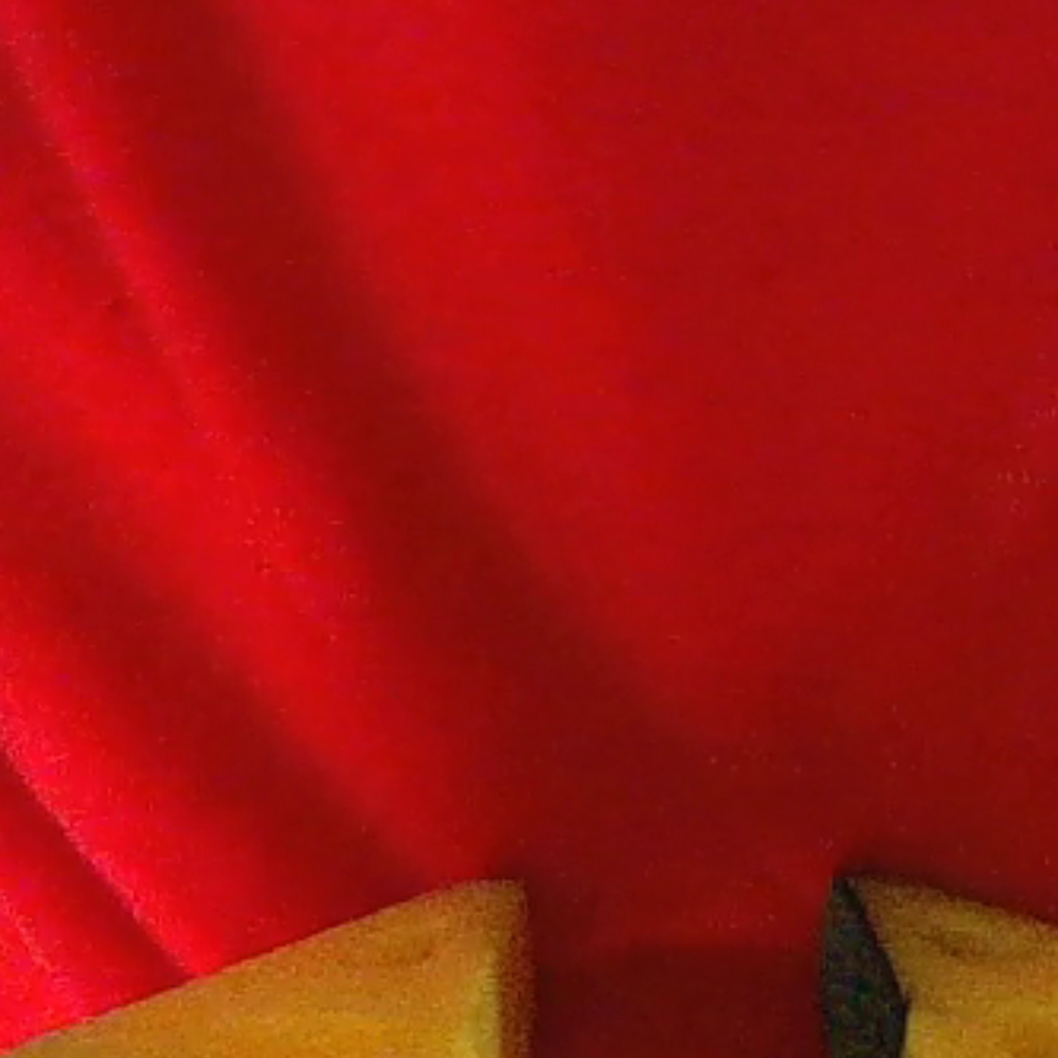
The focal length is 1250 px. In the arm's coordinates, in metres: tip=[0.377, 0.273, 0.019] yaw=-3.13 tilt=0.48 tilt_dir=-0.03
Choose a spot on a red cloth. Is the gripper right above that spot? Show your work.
Red cloth: at (443, 297)
Where the gripper would land: (691, 935)
Error right in the picture: about -0.018 m
Error up in the picture: about 0.047 m
Picture right, in the arm's axes = (cos(yaw), sin(yaw)) = (cos(-3.13), sin(-3.13)) = (-1.000, -0.012)
Picture up, in the arm's axes = (-sin(yaw), cos(yaw)) = (0.012, -1.000)
Move = error right * picture right + error up * picture up = -0.018 * (-1.000, -0.012) + 0.047 * (0.012, -1.000) = (0.019, -0.047) m
Goal = tip + move = (0.377, 0.273) + (0.019, -0.047) = (0.396, 0.226) m
Distance to move = sqrt(0.019^2 + (-0.047)^2) = 0.051 m
Lined up (within 0.02 m)? 0.051 >= 0.02, so no
